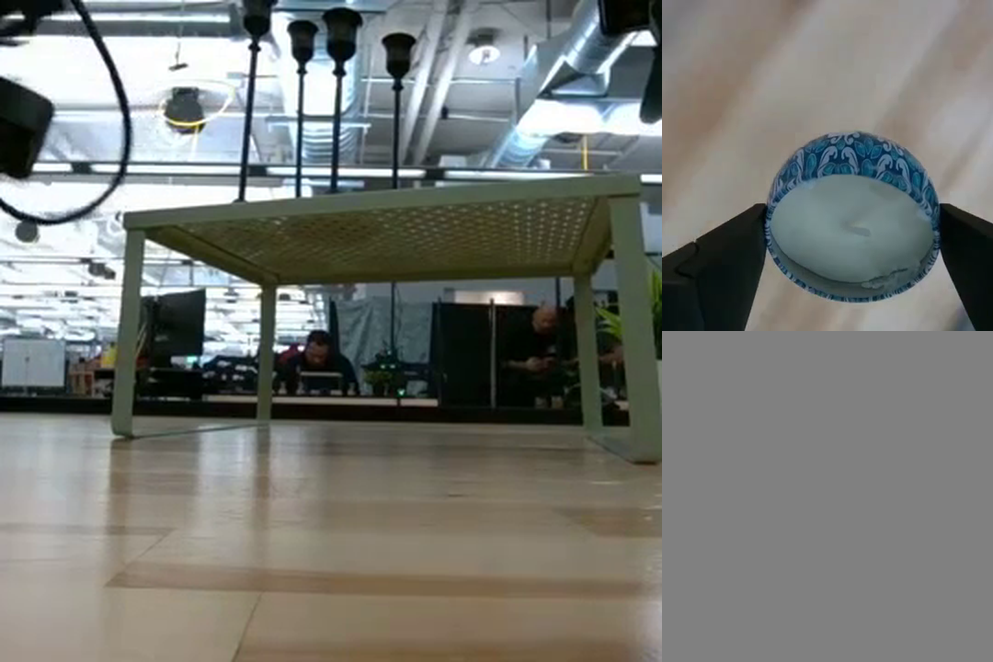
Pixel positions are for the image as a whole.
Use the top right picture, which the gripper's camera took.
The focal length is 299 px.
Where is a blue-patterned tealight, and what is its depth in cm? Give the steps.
Position in the image: (852, 216)
Edge pixels: (766, 217), (938, 217)
Size in pixels = 938 − 766 = 172 px
True size ≈ 5.4 cm
Distance = focal length × true size ÷ size in pixels = 299 × 5.4 ÷ 172 = 9.4 cm
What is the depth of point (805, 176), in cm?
8.8
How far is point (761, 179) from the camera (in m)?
0.201
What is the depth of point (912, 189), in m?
0.088
